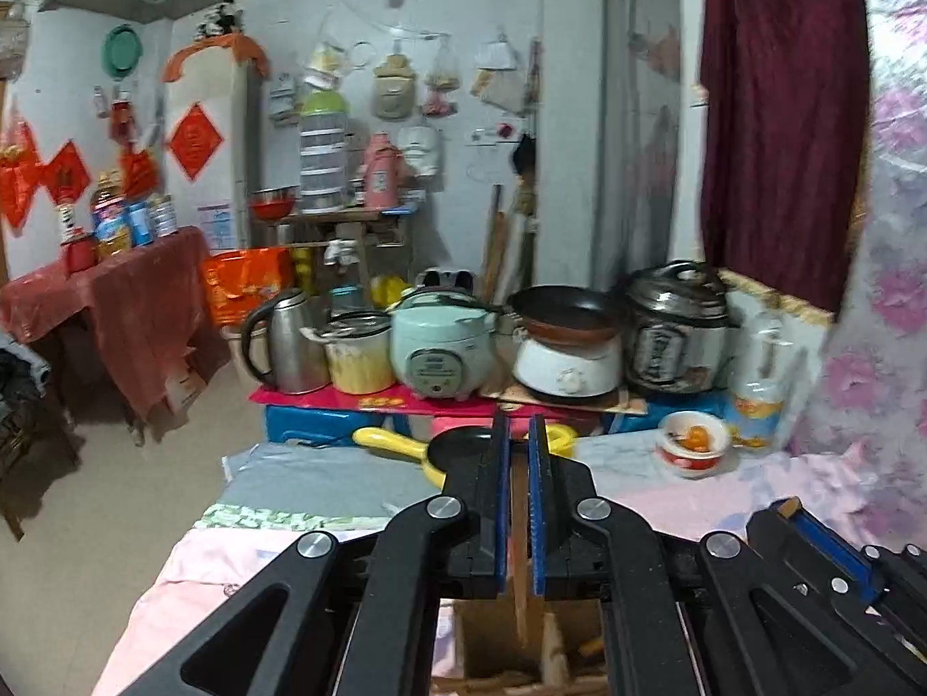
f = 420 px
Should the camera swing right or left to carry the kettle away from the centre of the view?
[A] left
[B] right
[B]
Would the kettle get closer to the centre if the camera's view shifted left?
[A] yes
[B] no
[A]
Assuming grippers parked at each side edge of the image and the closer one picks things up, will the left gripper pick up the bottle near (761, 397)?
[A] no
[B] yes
[A]
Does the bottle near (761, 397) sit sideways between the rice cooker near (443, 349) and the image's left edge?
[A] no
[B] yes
[A]
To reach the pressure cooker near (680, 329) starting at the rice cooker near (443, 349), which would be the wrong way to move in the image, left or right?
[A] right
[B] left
[B]
